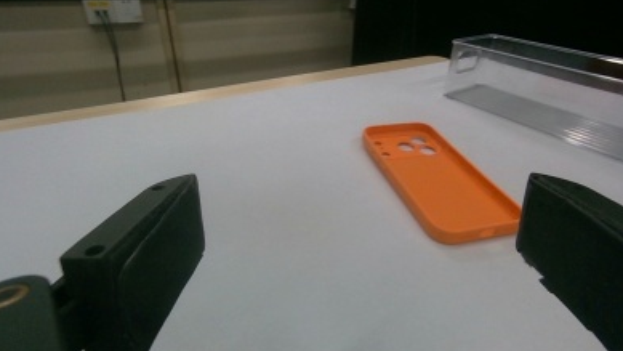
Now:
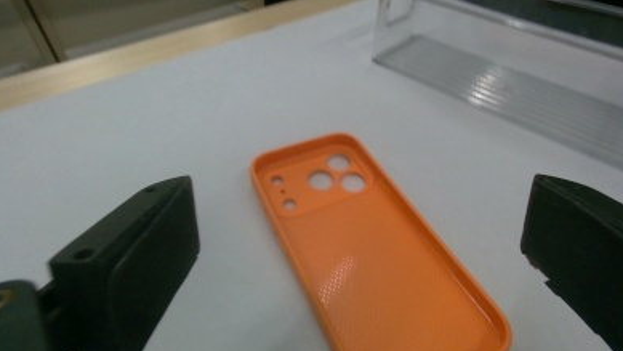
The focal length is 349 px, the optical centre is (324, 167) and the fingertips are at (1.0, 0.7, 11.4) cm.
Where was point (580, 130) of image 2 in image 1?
[607, 145]
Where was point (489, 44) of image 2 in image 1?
[538, 90]
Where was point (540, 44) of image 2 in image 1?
[579, 90]
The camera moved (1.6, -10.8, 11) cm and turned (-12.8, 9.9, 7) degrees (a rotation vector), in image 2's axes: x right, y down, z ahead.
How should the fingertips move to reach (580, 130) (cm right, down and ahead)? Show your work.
Match in image 1: (607, 145)
Lens distortion: small
With the camera's turn undone = (607, 145) rotated by (12.8, -9.9, -7) degrees = (520, 42)
Disparity in y = 42 − 130 = -88 px
Pixels from centre = 42 − 167 = -125 px
Depth = (focal length × move down − pixels from centre × move ahead) / disparity = (349 × (-10.8) − (-125) × 11) / (-88) = (-3769.2 − (-1375)) / (-88) = -2394.2 / (-88) = 27.2 cm
Right of the camera ≈ 20.2 cm
Down from the camera ≈ -2.9 cm
From the fingertips = (right, down, depth) − fingertips = (20.2, -2.9, 27.2) − (1.0, 0.7, 11.4) = (19.2, -3.6, 15.8) cm
Between the fingers? no
